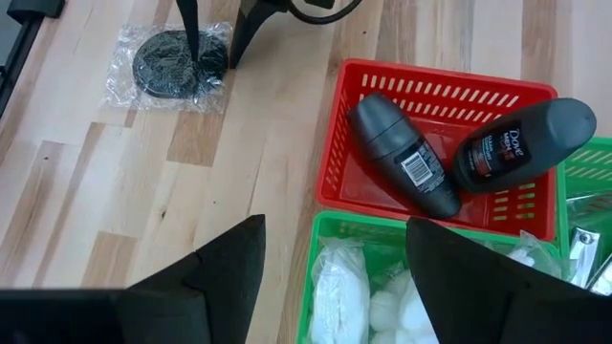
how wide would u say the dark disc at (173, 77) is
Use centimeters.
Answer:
9.5 cm.
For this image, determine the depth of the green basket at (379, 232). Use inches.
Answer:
8.5 in.
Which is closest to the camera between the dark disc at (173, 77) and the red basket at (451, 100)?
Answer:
The red basket.
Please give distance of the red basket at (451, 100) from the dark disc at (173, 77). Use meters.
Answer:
0.253 m.
